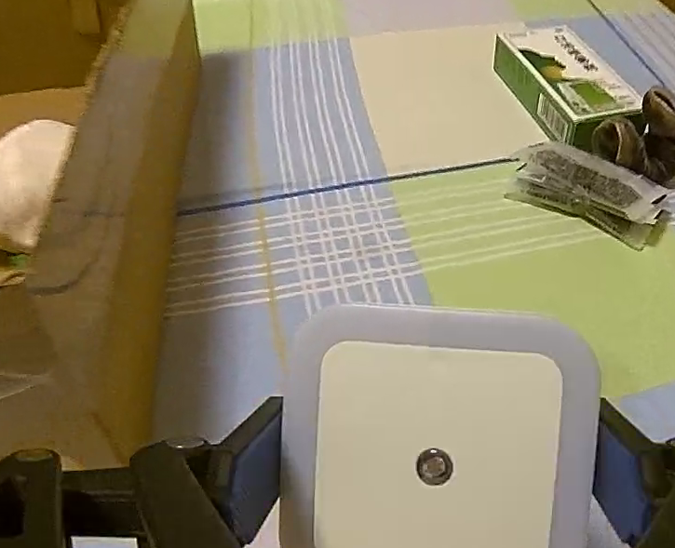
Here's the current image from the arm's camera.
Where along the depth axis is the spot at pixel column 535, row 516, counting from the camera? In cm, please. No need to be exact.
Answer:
12 centimetres
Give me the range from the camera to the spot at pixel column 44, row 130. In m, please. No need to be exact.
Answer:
0.35 metres
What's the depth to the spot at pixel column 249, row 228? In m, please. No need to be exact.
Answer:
0.38 metres
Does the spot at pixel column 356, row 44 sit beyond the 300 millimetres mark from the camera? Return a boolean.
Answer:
true
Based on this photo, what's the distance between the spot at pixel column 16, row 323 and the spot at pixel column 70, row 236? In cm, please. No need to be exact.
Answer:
4 centimetres
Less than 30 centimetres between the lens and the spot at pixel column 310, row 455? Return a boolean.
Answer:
true
